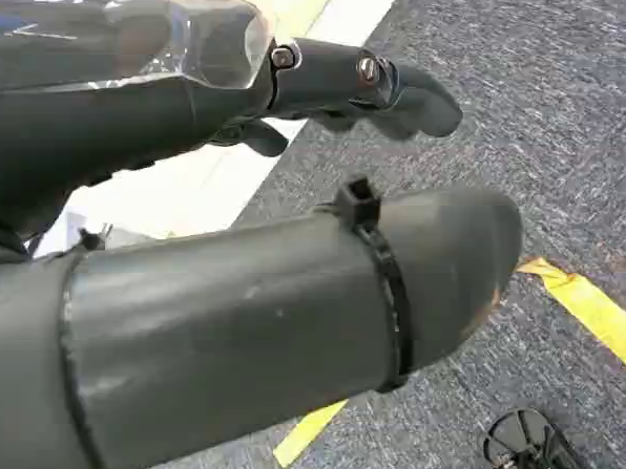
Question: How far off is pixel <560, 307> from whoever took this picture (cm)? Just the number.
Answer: 43.4

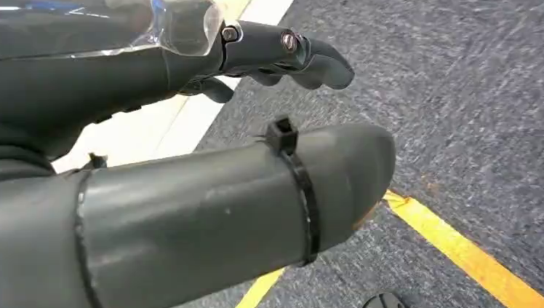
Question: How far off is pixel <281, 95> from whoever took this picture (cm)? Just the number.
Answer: 69.9

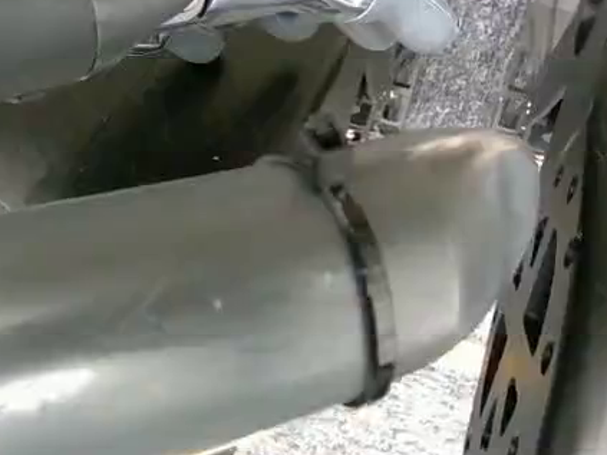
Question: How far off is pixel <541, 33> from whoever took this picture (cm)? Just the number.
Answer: 50.2

